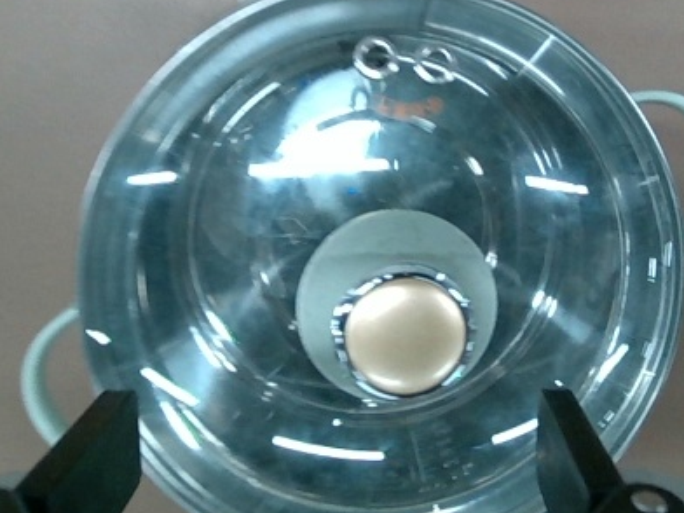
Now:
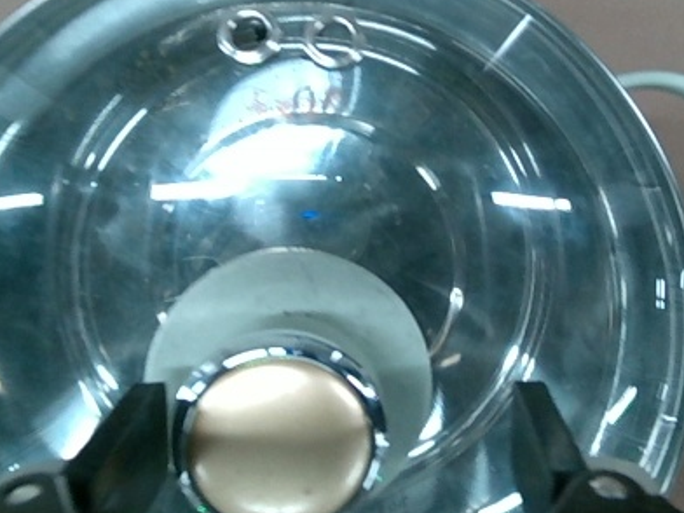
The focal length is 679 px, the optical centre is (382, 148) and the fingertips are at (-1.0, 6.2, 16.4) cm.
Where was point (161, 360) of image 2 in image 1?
[312, 285]
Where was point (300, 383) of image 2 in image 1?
[419, 294]
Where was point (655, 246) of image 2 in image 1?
[653, 221]
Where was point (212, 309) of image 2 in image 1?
[348, 250]
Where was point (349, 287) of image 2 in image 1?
[444, 236]
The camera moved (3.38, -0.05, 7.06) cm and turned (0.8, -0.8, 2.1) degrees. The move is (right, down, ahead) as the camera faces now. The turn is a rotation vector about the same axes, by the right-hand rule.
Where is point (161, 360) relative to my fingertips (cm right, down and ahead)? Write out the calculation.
Match in image 1: (312, 285)
Lens distortion: small
Without the rotation = (312, 285) rotated by (-0.8, 0.8, -2.1) degrees = (327, 297)
Disparity in x = 327 - 161 = 166 px
Pixels from centre = 327 - 382 = -55 px
Depth = (focal length * move right - pixels from centre * move ahead) / disparity = (679 * 3.38 - (-55) * 7.06) / 166 = (2295.02 - (-388.3)) / 166 = 2683.32 / 166 = 16.2 cm
Right of the camera = (x - centre x) * depth / focal length = (161 - 382) * 16.2 / 679 = -5.3 cm
Down from the camera = (y - centre y) * depth / focal length = (360 - 148) * 16.2 / 679 = 5.1 cm
From the fingertips = (right, down, depth) - fingertips = (-5.3, 5.1, 16.2) - (-1.0, 6.2, 16.4) = (-4.3, -1.1, -0.2) cm
Between the fingers? maybe
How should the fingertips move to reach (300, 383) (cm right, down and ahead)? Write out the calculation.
Match in image 1: (419, 294)
Lens distortion: small
Without the rotation = (419, 294) rotated by (-0.8, 0.8, -2.1) degrees = (434, 302)
Disparity in x = 434 - 300 = 134 px
Pixels from centre = 434 - 382 = 52 px
Depth = (focal length * move right - pixels from centre * move ahead) / disparity = (679 * 3.38 - 52 * 7.06) / 134 = (2295.02 - 367.12) / 134 = 1927.9 / 134 = 14.4 cm
Right of the camera = (x - centre x) * depth / focal length = (300 - 382) * 14.4 / 679 = -1.7 cm
Down from the camera = (y - centre y) * depth / focal length = (383 - 148) * 14.4 / 679 = 5.0 cm
From the fingertips = (right, down, depth) - fingertips = (-1.7, 5.0, 14.4) - (-1.0, 6.2, 16.4) = (-0.7, -1.2, -2.0) cm
Between the fingers? maybe
